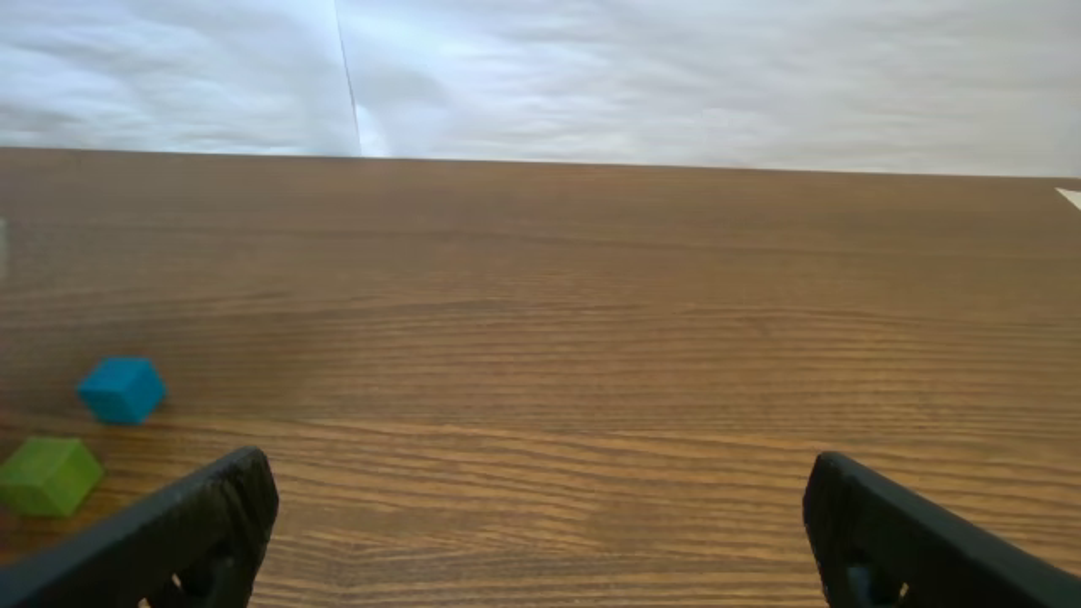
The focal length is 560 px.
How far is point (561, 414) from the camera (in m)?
0.324
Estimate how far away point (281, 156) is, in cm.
62.3
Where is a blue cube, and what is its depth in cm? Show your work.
Position in the image: (124, 389)
Opposite edges: (98, 364), (148, 414)
Apparent size = √((148 - 98)² + (414 - 364)²) = 71 px
Physical size ≈ 3.9 cm
Depth = focal length × physical size / apparent size = 560 × 3.9 / 71 = 30.8 cm
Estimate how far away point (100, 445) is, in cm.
30.1
